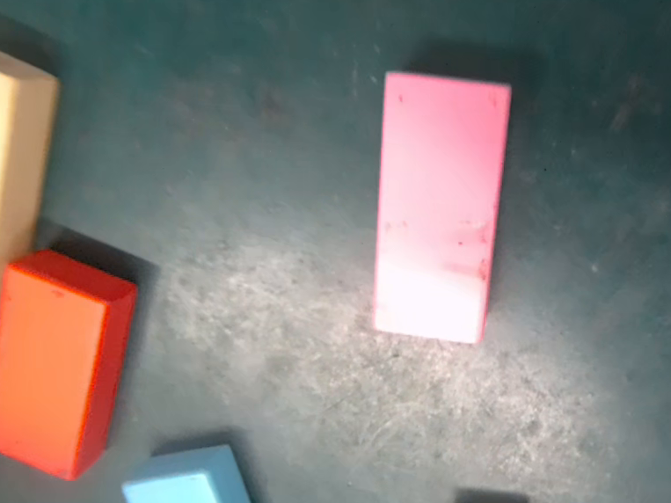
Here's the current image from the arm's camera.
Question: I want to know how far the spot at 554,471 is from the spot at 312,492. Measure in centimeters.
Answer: approx 7.7 cm

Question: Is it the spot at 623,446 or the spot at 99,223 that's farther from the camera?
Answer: The spot at 99,223 lies farther out.

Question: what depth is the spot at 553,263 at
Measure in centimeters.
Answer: That's 15.2 cm.

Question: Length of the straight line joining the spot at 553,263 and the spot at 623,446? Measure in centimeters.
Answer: Best guess: 5.7 cm.

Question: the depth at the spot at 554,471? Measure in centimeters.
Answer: 16.7 cm or so.

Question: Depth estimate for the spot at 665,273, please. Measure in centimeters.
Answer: Looks like 14.3 cm.

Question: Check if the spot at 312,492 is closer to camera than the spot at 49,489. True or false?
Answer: True.

